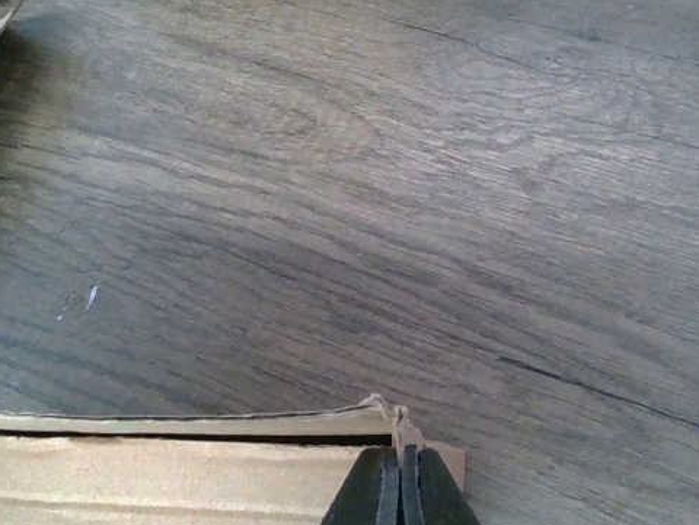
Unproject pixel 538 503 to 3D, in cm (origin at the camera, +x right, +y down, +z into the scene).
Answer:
(6.8, 8.7, 19.8)

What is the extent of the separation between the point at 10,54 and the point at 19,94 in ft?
0.104

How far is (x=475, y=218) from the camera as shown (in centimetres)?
24.2

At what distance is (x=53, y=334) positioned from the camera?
27.2 cm

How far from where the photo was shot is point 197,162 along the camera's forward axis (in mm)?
287

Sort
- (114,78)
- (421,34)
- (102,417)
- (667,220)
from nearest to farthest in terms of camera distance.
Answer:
1. (667,220)
2. (102,417)
3. (421,34)
4. (114,78)

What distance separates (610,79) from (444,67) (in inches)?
2.99

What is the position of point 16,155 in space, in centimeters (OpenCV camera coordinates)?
(-17.8, -5.7, 31.7)

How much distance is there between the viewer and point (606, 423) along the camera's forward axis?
0.201 metres

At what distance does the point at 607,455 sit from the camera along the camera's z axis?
0.648ft

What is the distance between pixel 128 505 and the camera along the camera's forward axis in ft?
0.734

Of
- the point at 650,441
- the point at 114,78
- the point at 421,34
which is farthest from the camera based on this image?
the point at 114,78

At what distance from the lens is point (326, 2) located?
304 mm

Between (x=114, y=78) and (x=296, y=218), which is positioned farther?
(x=114, y=78)

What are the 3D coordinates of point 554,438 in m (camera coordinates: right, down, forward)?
(0.076, 0.065, 0.204)

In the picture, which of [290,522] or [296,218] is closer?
[290,522]

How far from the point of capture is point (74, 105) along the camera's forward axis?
12.60 inches

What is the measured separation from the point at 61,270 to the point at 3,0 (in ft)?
0.646

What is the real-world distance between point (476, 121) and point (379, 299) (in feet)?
0.307

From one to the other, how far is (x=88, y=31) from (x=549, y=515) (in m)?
0.345

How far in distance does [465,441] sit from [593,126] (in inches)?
5.74

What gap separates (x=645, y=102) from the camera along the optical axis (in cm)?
24.1

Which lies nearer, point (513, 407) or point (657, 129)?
point (513, 407)
